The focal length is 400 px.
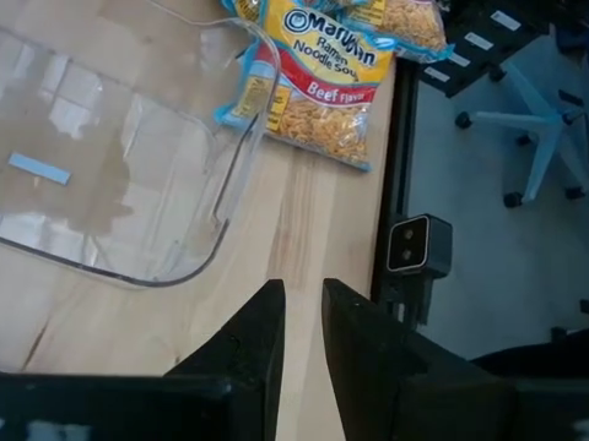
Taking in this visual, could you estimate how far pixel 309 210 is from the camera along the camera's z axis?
348mm

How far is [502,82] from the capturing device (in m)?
2.04

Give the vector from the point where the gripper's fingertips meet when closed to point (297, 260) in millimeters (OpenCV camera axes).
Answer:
(0, 13, 218)

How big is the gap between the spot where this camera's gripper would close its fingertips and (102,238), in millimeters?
209

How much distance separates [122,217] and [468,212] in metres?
1.61

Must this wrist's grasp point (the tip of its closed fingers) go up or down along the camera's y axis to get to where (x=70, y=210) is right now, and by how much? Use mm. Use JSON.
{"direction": "up", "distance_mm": 28}

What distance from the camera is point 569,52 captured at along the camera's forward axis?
2450 millimetres

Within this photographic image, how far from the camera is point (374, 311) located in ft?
0.28

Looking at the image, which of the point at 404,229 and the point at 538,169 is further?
the point at 538,169

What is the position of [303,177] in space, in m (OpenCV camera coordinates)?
(0.007, -0.038, 0.354)

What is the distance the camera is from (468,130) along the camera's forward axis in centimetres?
182.1

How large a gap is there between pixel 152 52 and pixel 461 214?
1.54 metres

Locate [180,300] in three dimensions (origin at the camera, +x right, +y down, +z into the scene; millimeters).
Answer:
(-82, 58, 279)

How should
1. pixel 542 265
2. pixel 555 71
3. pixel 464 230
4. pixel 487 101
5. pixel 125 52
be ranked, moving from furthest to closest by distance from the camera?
pixel 555 71, pixel 487 101, pixel 542 265, pixel 464 230, pixel 125 52

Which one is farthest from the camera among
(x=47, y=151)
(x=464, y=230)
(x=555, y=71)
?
(x=555, y=71)

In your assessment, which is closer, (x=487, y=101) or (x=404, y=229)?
(x=404, y=229)

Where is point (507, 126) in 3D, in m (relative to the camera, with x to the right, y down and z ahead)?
(1.000, -0.444, 1.953)

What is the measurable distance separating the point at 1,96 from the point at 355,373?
312 millimetres

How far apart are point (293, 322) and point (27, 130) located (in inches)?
9.51

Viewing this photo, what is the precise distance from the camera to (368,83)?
0.35 m

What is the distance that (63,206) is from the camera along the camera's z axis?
26.2 cm

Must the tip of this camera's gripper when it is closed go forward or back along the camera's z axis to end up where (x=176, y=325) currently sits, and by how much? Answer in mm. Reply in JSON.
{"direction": "forward", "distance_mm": 163}

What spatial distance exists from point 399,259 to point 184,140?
20.1cm

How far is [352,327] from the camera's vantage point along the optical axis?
7.7 centimetres

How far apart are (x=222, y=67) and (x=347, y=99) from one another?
0.11 m

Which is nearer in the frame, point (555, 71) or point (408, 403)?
point (408, 403)

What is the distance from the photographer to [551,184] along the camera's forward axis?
197.1cm
